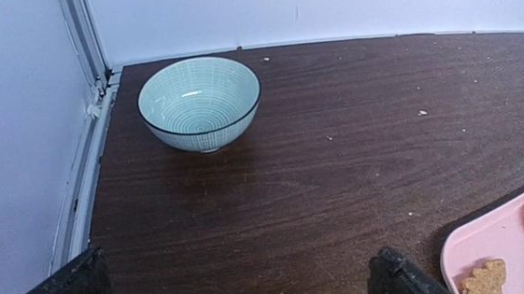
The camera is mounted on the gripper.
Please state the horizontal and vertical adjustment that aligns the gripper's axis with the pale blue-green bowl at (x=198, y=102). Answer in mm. Move the gripper 42 millimeters to the left and 39 millimeters down.
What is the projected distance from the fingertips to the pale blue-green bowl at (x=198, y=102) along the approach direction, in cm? Still 22.5 centimeters.
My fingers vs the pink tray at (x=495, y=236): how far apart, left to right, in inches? That's 8.9 inches to the right.
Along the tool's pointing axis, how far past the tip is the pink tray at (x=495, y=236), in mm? 71 millimeters from the fingertips.
